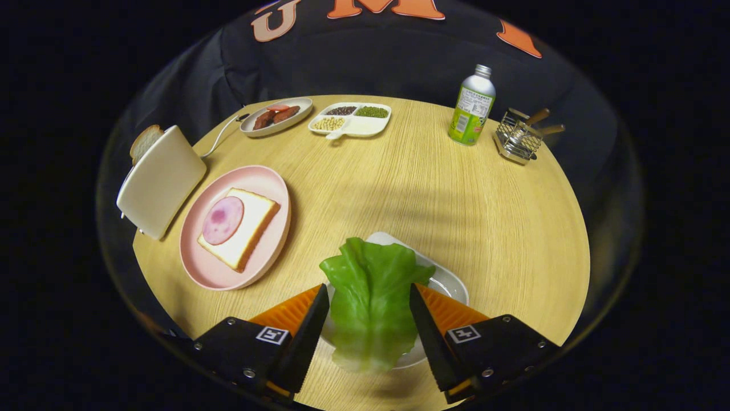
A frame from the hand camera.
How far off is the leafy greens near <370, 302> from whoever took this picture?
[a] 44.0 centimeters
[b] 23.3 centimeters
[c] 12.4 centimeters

c

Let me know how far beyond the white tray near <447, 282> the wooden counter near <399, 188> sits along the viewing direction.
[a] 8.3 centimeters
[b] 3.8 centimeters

a

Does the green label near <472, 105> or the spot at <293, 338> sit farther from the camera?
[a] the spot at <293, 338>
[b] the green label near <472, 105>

b

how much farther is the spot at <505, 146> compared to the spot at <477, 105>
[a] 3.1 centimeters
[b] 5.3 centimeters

b

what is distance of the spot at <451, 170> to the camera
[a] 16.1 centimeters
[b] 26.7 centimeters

b

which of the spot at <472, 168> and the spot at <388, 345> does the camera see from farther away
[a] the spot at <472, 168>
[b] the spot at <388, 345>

a

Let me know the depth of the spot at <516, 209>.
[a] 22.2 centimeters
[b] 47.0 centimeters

a

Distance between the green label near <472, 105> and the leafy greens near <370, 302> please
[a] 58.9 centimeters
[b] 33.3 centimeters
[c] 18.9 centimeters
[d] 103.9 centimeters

b

